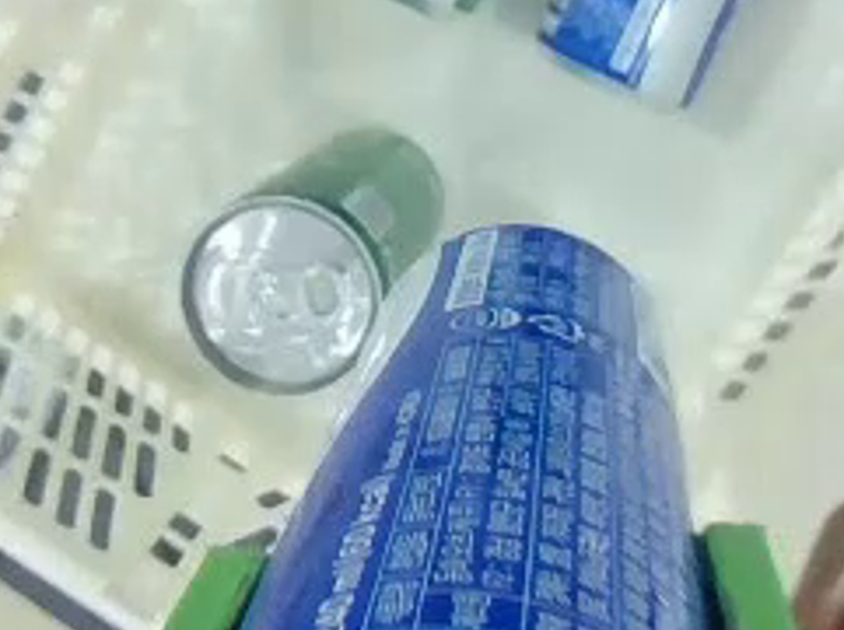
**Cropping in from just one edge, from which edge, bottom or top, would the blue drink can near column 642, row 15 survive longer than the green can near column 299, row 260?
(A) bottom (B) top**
A

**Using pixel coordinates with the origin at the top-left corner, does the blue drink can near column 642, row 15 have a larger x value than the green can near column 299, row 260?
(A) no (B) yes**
B

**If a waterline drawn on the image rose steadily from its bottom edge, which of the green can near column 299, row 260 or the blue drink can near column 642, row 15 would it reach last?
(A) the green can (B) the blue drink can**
B

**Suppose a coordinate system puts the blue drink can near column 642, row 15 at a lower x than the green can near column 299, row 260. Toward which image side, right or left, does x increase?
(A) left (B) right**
A

